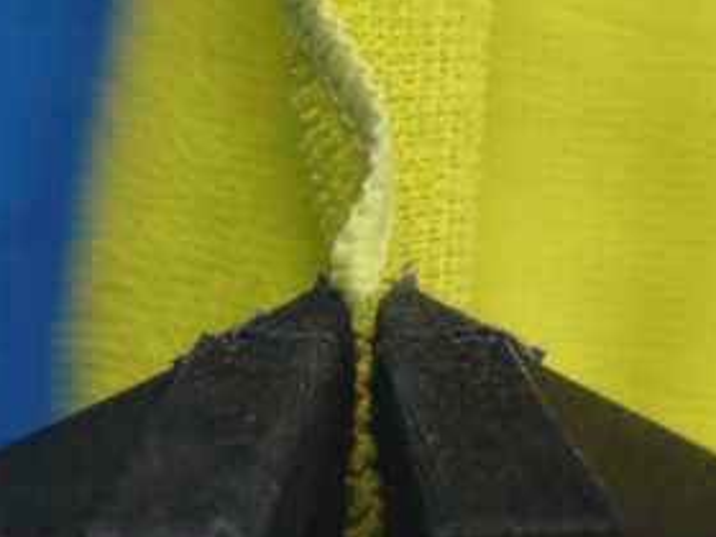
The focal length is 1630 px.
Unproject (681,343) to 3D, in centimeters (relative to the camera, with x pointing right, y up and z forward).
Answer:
(3.5, -0.8, 17.5)

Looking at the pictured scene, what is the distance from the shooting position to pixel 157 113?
179mm

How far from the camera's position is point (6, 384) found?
181mm

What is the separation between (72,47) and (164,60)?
0.046 ft

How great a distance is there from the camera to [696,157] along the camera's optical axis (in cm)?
17.5

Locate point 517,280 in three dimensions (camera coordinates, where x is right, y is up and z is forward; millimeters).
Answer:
(18, -1, 180)

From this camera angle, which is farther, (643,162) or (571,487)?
(643,162)

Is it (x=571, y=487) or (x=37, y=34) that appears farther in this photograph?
(x=37, y=34)

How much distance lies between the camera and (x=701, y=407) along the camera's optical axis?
17.8 centimetres

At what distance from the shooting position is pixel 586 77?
0.577 feet

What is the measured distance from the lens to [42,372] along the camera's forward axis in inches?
7.13

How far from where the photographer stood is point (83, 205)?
18.5 centimetres

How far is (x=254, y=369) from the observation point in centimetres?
11.4

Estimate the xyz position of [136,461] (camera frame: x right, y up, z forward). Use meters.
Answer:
(-0.013, -0.011, 0.094)

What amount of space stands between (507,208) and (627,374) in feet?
0.075

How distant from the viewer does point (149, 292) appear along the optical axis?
17.6 centimetres

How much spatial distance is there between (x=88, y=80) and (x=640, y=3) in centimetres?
6.3

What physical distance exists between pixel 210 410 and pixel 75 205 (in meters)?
0.086

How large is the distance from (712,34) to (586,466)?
0.311 ft

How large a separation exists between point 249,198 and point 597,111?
3.9 cm
